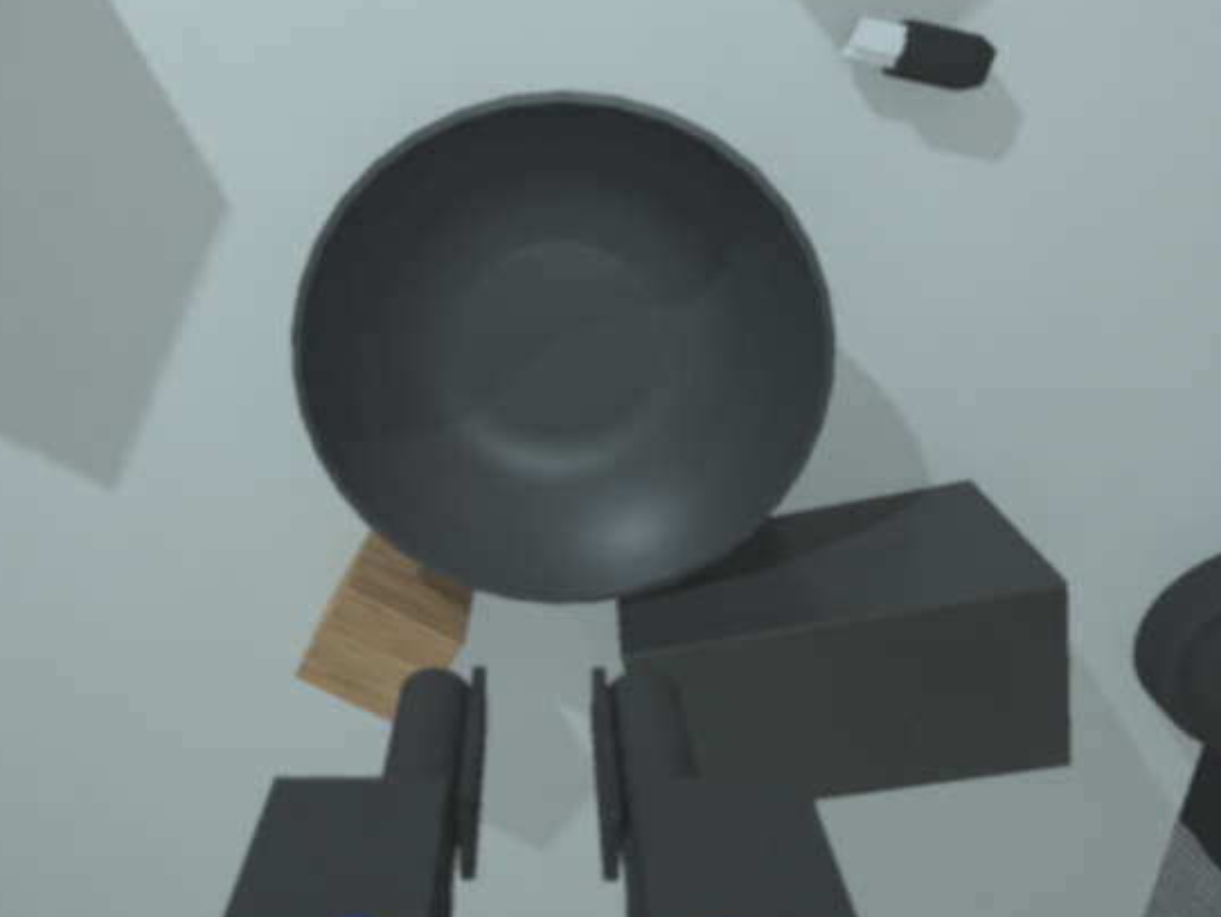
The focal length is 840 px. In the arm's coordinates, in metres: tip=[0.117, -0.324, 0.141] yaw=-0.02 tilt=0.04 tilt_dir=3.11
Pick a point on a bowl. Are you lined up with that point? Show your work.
Bowl: pixel (564, 348)
Where the gripper would land: (558, 345)
Gap right in the picture ≈ 0.002 m
Gap up in the picture ≈ -0.001 m
Picture right, in the arm's axes = (cos(yaw), sin(yaw)) = (cos(-0.02), sin(-0.02)) = (1.000, -0.020)
Picture up, in the arm's axes = (-sin(yaw), cos(yaw)) = (0.020, 1.000)
Move = gap right × picture right + gap up × picture up = 0.002 × (1.000, -0.020) + (-0.001) × (0.020, 1.000) = (0.002, -0.001) m
New position = tip + move = (0.117, -0.324) + (0.002, -0.001) = (0.119, -0.325) m
Length of the move = √(0.002² + (-0.001)²) = 0.002 m
Lined up (within 0.02 m)? 0.002 < 0.02, so yes
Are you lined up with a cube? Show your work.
Cube: pixel (384, 629)
Where the gripper would land: (558, 345)
Gap right in the picture ≈ -0.062 m
Gap up in the picture ≈ -0.094 m
Picture right, in the arm's axes = (cos(yaw), sin(yaw)) = (cos(-0.02), sin(-0.02)) = (1.000, -0.020)
Picture up, in the arm's axes = (-sin(yaw), cos(yaw)) = (0.020, 1.000)
Move = gap right × picture right + gap up × picture up = -0.062 × (1.000, -0.020) + (-0.094) × (0.020, 1.000) = (-0.064, -0.093) m
New position = tip + move = (0.117, -0.324) + (-0.064, -0.093) = (0.053, -0.417) m
Length of the move = √((-0.064)² + (-0.093)²) = 0.113 m
Lined up (within 0.02 m)? 0.113 ≥ 0.02, so no
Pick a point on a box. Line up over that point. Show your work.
Box: pixel (868, 647)
Where the gripper would land: (558, 345)
Gap right in the picture ≈ 0.101 m
Gap up in the picture ≈ -0.079 m
Picture right, in the arm's axes = (cos(yaw), sin(yaw)) = (cos(-0.02), sin(-0.02)) = (1.000, -0.020)
Picture up, in the arm's axes = (-sin(yaw), cos(yaw)) = (0.020, 1.000)
Move = gap right × picture right + gap up × picture up = 0.101 × (1.000, -0.020) + (-0.079) × (0.020, 1.000) = (0.099, -0.081) m
New position = tip + move = (0.117, -0.324) + (0.099, -0.081) = (0.216, -0.405) m
Length of the move = √(0.099² + (-0.081)²) = 0.128 m
Lined up before the move (within 0.02 m)? 0.128 ≥ 0.02, so no
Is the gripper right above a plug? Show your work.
Plug: pixel (922, 52)
Where the gripper would land: (558, 345)
Gap right in the picture ≈ 0.109 m
Gap up in the picture ≈ 0.097 m
Picture right, in the arm's axes = (cos(yaw), sin(yaw)) = (cos(-0.02), sin(-0.02)) = (1.000, -0.020)
Picture up, in the arm's axes = (-sin(yaw), cos(yaw)) = (0.020, 1.000)
Move = gap right × picture right + gap up × picture up = 0.109 × (1.000, -0.020) + 0.097 × (0.020, 1.000) = (0.111, 0.095) m
New position = tip + move = (0.117, -0.324) + (0.111, 0.095) = (0.228, -0.229) m
Length of the move = √(0.111² + 0.095²) = 0.146 m
Lined up (within 0.02 m)? 0.146 ≥ 0.02, so no
